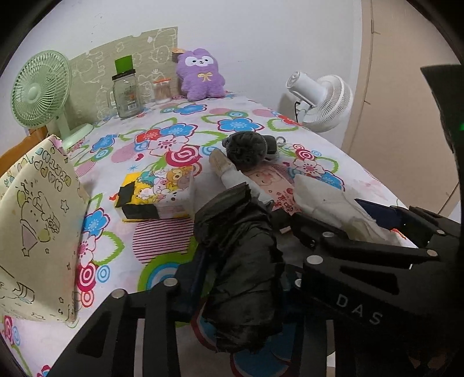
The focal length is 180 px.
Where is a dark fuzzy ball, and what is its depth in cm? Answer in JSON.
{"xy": [245, 147], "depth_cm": 16.8}
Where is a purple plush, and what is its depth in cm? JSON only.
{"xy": [199, 70], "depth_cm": 41.6}
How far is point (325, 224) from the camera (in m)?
0.10
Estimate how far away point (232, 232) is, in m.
0.10
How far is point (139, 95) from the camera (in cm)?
39.0
